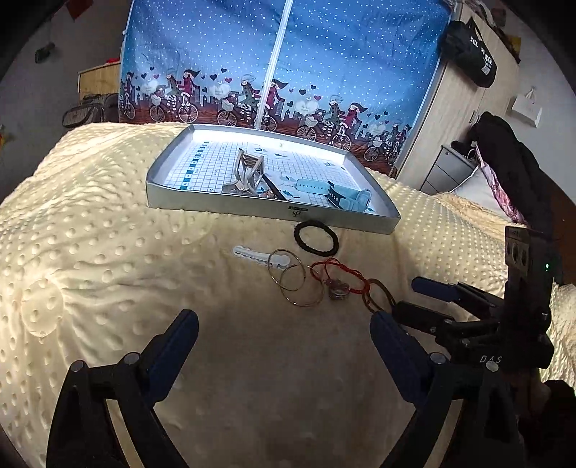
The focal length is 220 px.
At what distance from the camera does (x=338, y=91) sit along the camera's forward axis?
2.478 ft

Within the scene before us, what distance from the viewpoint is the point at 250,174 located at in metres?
0.247

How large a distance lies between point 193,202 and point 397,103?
108.0cm

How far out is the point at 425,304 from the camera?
0.232 m

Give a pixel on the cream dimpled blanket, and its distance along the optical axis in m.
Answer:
[108,252], 0.152 m

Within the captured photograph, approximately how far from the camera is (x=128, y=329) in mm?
116

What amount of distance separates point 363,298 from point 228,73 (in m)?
0.967

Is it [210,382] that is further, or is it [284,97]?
[284,97]

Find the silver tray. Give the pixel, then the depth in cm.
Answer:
(252, 209), 25.1 cm

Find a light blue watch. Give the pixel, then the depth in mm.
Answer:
[346, 196], 317 mm

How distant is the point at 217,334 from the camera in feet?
0.486

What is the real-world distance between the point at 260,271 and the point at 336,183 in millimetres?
256

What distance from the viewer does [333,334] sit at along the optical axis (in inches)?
6.99

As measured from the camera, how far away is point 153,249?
0.180 metres

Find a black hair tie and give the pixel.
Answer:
(316, 236)

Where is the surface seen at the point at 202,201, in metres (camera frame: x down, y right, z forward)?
(-0.055, -0.092, 0.232)

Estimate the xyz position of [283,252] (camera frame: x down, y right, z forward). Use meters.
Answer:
(0.002, -0.001, 0.232)

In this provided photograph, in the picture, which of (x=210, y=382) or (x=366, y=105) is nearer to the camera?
(x=210, y=382)

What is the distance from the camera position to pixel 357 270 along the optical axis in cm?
24.4

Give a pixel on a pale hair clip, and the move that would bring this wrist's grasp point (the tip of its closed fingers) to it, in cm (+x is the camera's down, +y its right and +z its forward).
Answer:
(259, 256), offset (-2.9, -2.4, 8.6)

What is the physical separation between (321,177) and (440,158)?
1168 millimetres

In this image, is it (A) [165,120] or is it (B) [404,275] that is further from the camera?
(A) [165,120]

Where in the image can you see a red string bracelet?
(335, 275)
